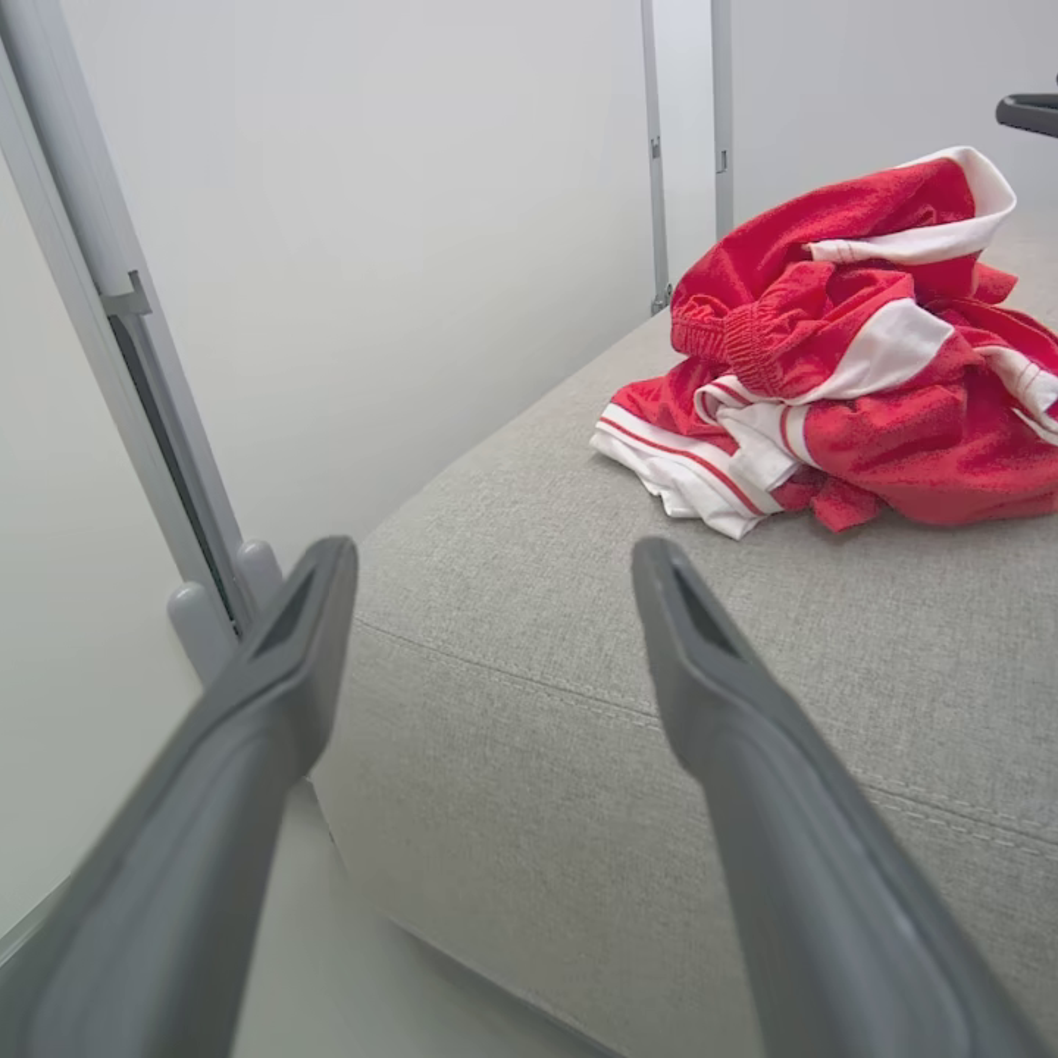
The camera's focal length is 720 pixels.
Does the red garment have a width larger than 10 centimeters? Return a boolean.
true
